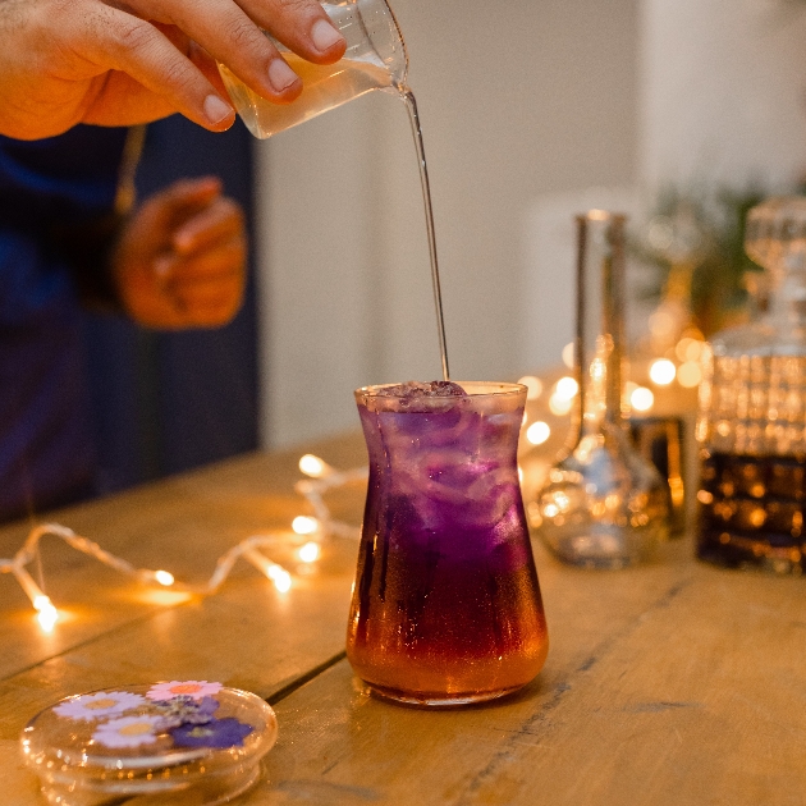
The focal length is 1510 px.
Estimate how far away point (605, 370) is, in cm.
87.5
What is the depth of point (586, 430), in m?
0.87
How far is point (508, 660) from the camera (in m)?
0.63
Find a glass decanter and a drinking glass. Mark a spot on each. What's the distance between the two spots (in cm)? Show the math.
Glass decanter: pixel (600, 450), depth ≈ 86.1 cm
Drinking glass: pixel (444, 549), depth ≈ 63.0 cm
Difference across the image ≈ 10.1 cm
Depth difference = 86.1 - 63.0 = 23.1 cm
Straight-line distance = √(difference across the image² + depth difference²) = √(10.1² + 23.1²) = 25.2 cm
